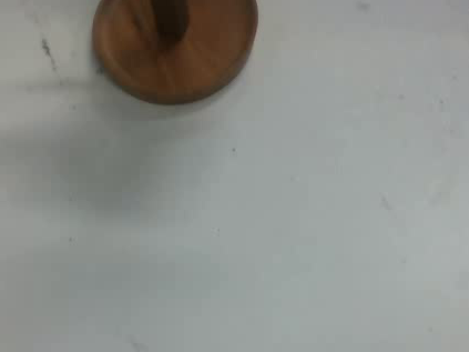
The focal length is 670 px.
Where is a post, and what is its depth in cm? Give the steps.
Location: (171, 13)
Opposite edges: (155, 18), (189, 18)
Apparent size = 189 - 155 = 34 px
Physical size ≈ 2.9 cm
Distance = focal length * physical size / apparent size = 670 * 2.9 / 34 = 57.1 cm
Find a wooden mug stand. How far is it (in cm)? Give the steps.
Location: (171, 49)
Opposite edges: (95, 50), (250, 50)
Apparent size = 250 - 95 = 155 px
Physical size ≈ 13.7 cm
Distance = focal length * physical size / apparent size = 670 * 13.7 / 155 = 59.2 cm
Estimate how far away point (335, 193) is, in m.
0.543
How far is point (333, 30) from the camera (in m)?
0.597
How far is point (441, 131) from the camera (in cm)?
54.9
